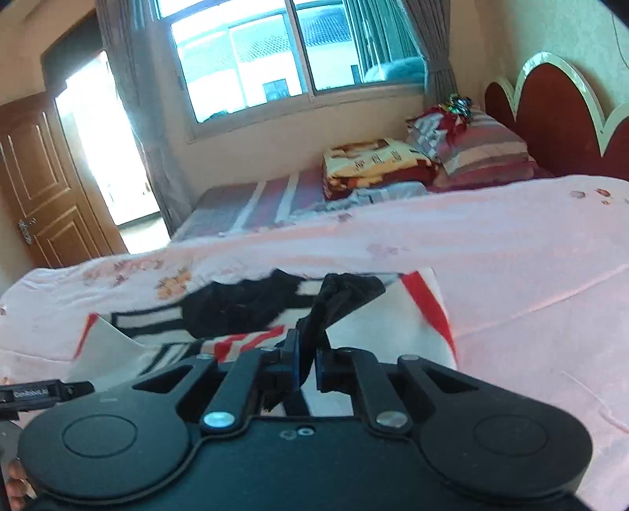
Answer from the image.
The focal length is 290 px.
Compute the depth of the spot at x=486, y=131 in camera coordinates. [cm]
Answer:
around 100.8 cm
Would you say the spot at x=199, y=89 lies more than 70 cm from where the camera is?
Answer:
yep
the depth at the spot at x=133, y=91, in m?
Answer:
around 1.378 m
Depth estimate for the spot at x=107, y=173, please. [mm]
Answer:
around 3046 mm
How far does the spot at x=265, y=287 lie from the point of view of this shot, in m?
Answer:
around 0.354 m
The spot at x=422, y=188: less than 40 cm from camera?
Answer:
nope
